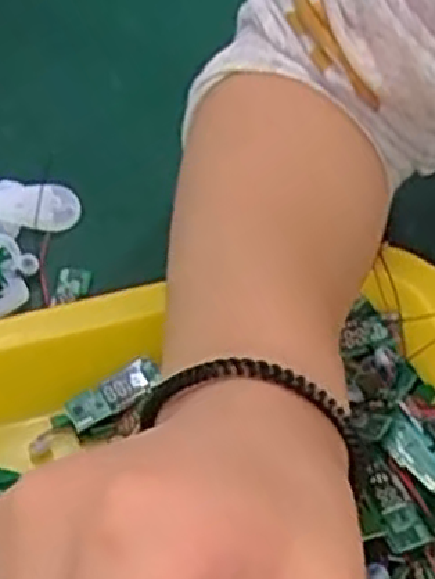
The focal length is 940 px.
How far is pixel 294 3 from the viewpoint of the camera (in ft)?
1.060

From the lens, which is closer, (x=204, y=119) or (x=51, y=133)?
(x=204, y=119)

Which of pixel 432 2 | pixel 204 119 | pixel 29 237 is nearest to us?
pixel 432 2

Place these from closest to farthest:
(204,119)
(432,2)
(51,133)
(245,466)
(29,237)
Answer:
(245,466) → (432,2) → (204,119) → (29,237) → (51,133)

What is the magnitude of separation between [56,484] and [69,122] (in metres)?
0.292

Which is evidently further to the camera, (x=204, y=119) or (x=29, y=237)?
(x=29, y=237)

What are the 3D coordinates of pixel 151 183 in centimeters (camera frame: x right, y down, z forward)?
(-2.8, -4.4, 40.8)

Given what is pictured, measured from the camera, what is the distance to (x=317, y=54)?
12.49 inches

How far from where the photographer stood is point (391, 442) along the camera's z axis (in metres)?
0.305

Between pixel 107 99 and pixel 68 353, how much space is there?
0.526 ft

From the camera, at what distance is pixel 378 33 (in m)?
0.294

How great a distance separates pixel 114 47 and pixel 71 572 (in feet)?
1.165

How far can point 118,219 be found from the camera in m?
0.399

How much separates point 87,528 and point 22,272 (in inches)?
9.22

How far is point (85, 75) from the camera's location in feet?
1.485

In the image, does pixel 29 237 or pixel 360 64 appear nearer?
pixel 360 64

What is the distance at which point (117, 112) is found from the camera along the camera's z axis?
43.7 centimetres

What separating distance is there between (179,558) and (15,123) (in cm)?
32.3

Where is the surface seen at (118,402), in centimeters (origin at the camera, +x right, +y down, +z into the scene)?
(-3.5, 3.9, 32.6)

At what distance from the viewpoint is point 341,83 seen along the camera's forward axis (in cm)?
31.8

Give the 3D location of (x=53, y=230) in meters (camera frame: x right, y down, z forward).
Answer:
(-0.068, -0.024, 0.391)

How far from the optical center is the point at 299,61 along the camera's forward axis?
0.324m

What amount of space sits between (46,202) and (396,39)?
0.534ft
